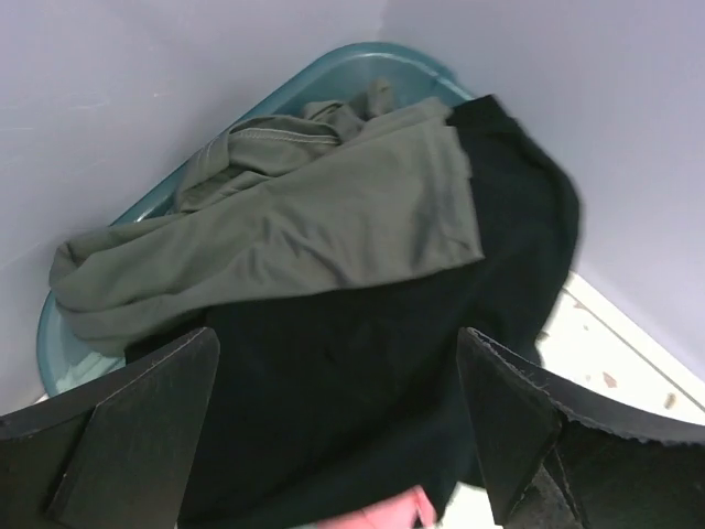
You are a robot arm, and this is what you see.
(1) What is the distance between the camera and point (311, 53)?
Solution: 320 mm
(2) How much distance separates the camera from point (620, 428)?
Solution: 69 mm
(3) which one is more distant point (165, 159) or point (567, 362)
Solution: point (567, 362)
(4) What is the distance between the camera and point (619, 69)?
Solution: 263 mm
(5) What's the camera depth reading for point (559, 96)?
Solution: 304 mm
